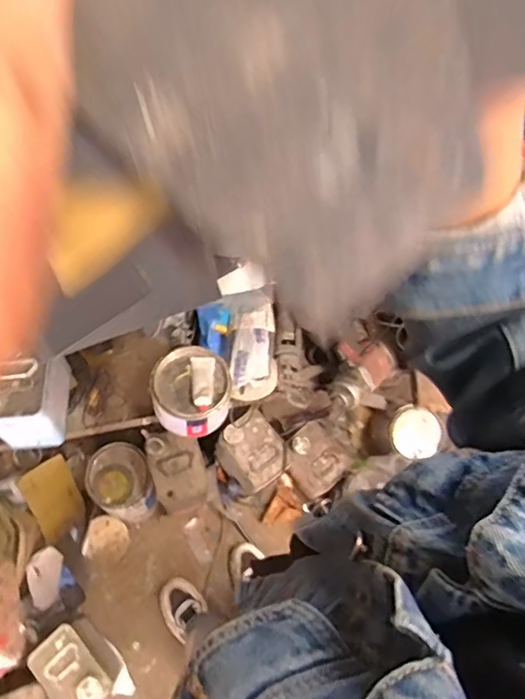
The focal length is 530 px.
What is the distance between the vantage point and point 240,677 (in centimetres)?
23.9

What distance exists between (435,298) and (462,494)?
10.6 cm

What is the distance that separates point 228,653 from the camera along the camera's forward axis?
0.850 ft

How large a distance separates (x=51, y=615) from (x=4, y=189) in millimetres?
1443

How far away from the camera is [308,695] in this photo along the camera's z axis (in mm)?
228

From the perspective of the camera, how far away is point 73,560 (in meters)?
1.302

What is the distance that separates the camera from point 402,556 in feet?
0.862

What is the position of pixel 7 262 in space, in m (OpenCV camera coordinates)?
(-0.047, -0.016, 0.093)

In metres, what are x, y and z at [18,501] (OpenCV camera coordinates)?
(-0.625, 0.388, 1.318)

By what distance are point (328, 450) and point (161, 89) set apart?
53.47 inches

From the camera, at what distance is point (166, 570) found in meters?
1.367

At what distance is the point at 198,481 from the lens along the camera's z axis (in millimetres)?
1242

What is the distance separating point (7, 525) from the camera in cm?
123.1

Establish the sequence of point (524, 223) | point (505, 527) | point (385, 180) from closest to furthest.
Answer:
point (385, 180)
point (505, 527)
point (524, 223)

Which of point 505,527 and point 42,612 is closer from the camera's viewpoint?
point 505,527

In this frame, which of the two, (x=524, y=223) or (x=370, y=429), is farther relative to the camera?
(x=370, y=429)

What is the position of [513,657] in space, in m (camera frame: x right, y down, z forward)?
(0.091, 0.112, 0.205)

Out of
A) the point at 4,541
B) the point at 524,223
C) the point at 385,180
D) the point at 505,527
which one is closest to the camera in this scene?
the point at 385,180

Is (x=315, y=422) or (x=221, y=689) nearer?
(x=221, y=689)

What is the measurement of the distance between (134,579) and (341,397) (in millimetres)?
808

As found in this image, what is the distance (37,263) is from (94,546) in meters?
1.404

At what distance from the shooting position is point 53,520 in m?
1.375

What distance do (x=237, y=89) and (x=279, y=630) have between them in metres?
0.247
